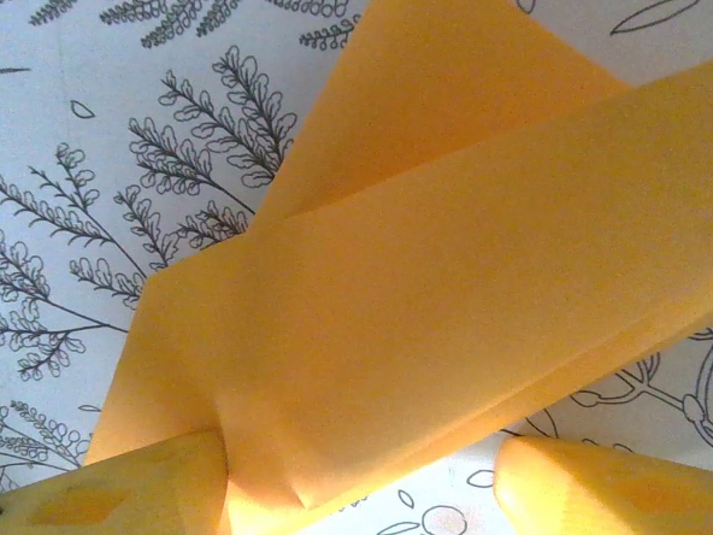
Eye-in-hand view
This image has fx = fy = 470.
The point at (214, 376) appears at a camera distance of 8.7 cm.
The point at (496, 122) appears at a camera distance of 7.0 cm.
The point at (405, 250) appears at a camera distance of 7.5 cm.
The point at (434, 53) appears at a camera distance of 6.8 cm.
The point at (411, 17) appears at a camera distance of 6.7 cm.
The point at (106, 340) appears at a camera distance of 9.4 cm.
